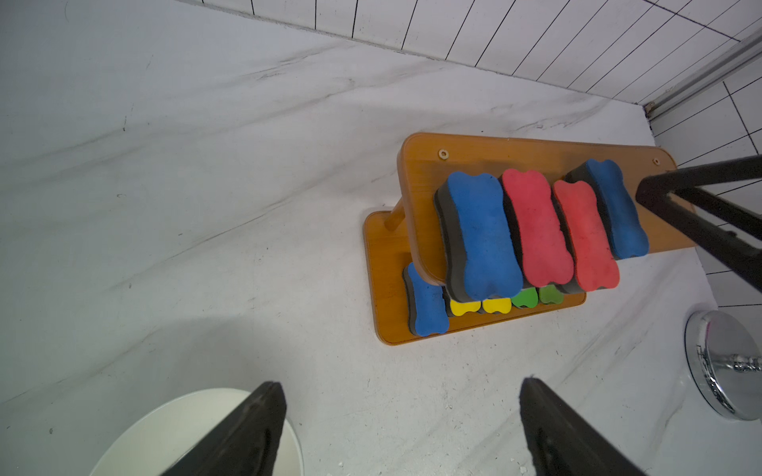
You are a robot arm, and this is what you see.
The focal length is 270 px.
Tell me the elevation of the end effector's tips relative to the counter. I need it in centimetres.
The tips are 18.2 centimetres up.
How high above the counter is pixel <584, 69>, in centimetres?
It's 2.1 centimetres up.
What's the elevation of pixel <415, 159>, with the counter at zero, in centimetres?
It's 14.4 centimetres up.
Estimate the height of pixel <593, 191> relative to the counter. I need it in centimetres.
Its height is 16.4 centimetres.
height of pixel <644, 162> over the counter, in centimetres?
It's 15.1 centimetres up.
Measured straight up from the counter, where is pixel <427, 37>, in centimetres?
Its height is 1.7 centimetres.
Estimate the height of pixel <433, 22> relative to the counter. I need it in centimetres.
It's 3.8 centimetres up.
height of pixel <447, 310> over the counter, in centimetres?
Its height is 2.5 centimetres.
